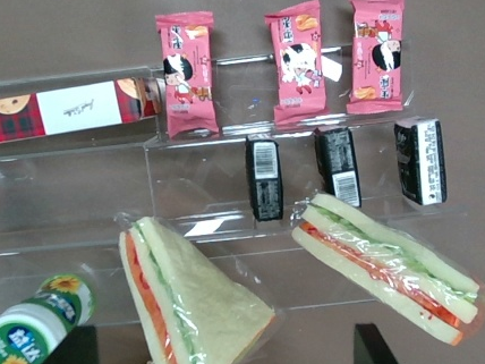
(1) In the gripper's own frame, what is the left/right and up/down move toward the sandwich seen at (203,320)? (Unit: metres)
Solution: 0.031 m left / 0.070 m down.
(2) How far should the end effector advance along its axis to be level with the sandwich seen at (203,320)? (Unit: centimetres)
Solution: 15.5 cm.
